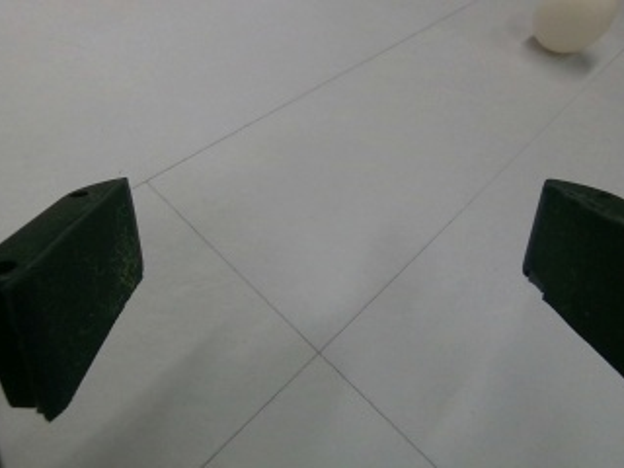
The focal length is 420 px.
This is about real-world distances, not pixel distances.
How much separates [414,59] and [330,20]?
0.183 feet

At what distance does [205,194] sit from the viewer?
0.16m

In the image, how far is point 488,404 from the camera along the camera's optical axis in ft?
0.40

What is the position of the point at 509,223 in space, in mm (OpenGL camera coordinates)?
(77, 4, -166)

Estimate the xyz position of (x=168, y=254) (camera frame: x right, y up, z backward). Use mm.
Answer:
(-47, -7, -138)

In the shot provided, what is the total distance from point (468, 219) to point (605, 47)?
193 millimetres

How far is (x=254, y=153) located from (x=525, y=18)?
222 mm

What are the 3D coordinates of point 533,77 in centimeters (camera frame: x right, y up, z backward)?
(12.2, 8.7, -23.4)

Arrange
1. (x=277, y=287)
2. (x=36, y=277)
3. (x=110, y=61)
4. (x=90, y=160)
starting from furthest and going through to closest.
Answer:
(x=110, y=61) → (x=90, y=160) → (x=277, y=287) → (x=36, y=277)

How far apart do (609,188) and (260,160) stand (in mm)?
152

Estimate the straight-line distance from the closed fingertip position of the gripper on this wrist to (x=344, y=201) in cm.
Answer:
5.6

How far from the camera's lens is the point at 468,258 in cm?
15.3

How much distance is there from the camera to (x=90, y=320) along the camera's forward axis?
2.93 inches

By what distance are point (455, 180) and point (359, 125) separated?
48 mm

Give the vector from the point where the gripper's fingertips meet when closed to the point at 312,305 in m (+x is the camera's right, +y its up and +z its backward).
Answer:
(-0.003, -0.027, -0.026)

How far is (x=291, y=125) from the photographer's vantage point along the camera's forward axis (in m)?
0.18

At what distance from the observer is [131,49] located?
0.677ft

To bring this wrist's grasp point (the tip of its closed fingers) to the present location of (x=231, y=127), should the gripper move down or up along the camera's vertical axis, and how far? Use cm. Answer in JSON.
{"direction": "up", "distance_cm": 4.1}

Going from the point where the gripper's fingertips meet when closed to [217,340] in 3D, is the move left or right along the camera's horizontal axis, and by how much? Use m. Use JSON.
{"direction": "left", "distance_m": 0.031}

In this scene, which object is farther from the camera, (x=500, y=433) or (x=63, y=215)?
(x=500, y=433)

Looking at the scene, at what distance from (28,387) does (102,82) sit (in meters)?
0.16

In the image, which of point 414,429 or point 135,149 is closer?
point 414,429

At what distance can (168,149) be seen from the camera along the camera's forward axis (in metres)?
0.17

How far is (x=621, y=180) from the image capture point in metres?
0.19

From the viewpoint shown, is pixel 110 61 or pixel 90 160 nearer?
pixel 90 160

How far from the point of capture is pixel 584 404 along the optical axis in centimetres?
12.5

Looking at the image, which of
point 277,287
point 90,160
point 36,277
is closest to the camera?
point 36,277
